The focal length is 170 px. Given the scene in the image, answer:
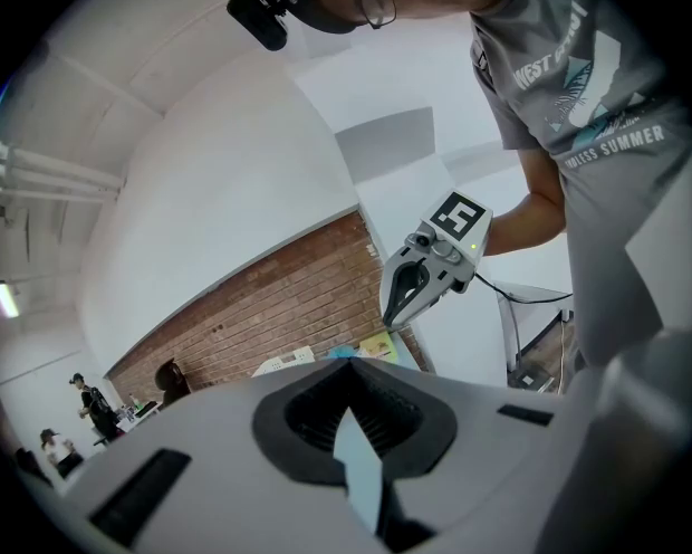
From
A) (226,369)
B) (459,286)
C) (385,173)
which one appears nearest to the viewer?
(459,286)

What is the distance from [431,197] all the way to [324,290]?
664 mm

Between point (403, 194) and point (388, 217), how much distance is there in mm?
114

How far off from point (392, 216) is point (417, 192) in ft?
0.501

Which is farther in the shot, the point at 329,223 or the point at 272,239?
the point at 329,223

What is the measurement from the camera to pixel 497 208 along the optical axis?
723 mm

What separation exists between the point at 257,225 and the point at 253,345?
0.702m

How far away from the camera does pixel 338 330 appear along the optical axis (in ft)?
2.890

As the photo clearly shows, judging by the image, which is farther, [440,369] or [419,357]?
[419,357]

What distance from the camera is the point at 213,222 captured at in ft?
2.325

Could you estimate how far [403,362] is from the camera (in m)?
0.599

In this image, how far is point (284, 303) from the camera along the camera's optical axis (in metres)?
0.876

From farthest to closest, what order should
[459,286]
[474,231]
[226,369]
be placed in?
[226,369]
[459,286]
[474,231]

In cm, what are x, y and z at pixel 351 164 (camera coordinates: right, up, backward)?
(1.8, 41.9, -55.8)

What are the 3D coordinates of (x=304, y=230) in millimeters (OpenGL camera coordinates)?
(-184, 204, -712)

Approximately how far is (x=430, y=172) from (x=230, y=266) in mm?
1009

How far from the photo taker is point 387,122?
45.8 centimetres

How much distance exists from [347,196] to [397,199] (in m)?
0.213

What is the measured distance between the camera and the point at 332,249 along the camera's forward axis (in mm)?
841

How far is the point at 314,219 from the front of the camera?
0.697m

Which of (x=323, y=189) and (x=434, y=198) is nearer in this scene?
(x=434, y=198)

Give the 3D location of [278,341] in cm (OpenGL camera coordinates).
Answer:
(-38.8, -37.0, -89.8)

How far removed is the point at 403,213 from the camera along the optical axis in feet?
2.056
